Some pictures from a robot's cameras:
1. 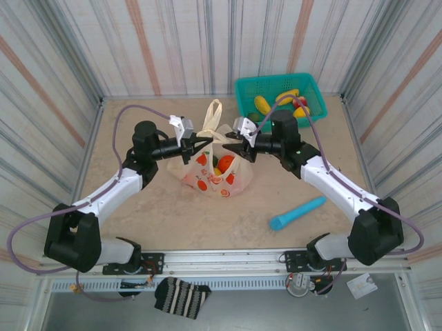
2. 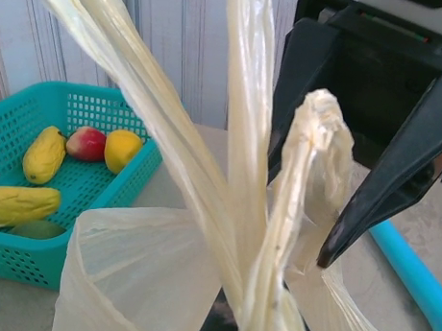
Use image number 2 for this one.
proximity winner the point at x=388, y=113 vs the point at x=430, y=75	point at x=430, y=75
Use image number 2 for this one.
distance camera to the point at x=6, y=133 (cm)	57.9
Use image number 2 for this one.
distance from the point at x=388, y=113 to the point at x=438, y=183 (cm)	58.3
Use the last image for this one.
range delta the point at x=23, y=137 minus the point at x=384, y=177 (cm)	49.2
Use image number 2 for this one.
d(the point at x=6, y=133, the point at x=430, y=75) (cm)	59.9
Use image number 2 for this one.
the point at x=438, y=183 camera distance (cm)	64.1
